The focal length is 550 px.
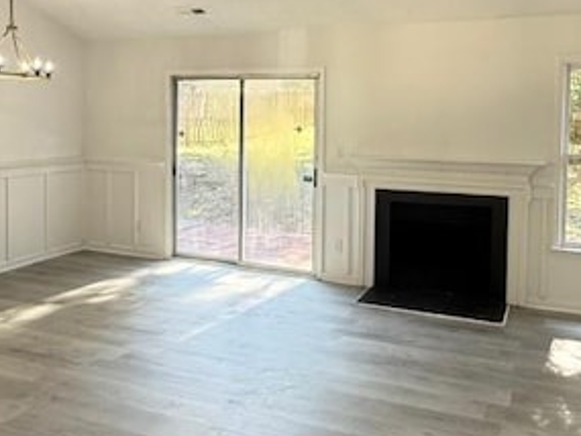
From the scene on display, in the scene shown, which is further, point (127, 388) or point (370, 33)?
point (370, 33)

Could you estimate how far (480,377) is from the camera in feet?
10.9

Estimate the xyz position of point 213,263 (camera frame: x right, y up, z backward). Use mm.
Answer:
(-746, -425, -6048)

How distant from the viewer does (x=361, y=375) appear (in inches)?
135

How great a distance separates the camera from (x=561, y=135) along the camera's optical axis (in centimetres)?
414

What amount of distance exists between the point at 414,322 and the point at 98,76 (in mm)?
4457

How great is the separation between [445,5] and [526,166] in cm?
146

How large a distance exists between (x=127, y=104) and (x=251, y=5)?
218 cm

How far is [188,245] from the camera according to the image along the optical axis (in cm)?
634

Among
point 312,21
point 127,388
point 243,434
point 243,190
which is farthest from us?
point 243,190

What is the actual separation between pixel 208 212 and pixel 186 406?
10.5 feet

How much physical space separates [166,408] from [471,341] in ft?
6.56

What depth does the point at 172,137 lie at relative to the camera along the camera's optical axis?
6.17 meters

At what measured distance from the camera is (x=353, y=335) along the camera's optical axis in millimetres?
4040

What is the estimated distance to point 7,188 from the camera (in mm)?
5851

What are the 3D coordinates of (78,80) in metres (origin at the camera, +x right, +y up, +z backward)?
(-2.31, 1.59, -6.45)

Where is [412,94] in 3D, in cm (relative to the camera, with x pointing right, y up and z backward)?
(110, 110, -469)

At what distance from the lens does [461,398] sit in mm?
3101

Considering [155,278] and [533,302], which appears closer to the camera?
[533,302]

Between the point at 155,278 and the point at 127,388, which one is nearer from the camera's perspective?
the point at 127,388

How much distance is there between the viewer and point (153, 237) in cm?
636

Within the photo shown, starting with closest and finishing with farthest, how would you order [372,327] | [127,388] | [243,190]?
[127,388] → [372,327] → [243,190]

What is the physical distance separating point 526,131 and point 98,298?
380 cm
